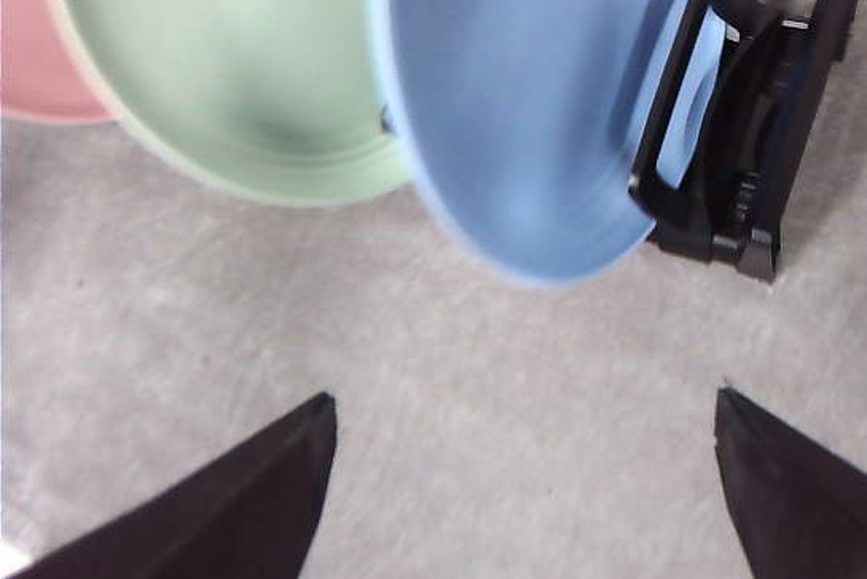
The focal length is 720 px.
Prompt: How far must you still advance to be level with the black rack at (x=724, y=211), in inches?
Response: The black rack at (x=724, y=211) is 7.4 in ahead.

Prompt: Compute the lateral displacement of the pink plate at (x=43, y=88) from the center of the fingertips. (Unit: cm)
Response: Just about 26.2 cm left.

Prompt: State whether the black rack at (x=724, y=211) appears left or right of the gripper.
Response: Looks like right.

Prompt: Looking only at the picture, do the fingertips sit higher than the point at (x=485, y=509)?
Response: Yes.

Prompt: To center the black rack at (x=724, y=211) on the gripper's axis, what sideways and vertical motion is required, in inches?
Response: You'd move 3.4 in right and 1.1 in down.

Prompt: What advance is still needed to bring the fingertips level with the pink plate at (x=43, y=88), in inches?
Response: Something like 11.6 in.

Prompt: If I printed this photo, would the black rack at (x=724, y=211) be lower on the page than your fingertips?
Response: No.

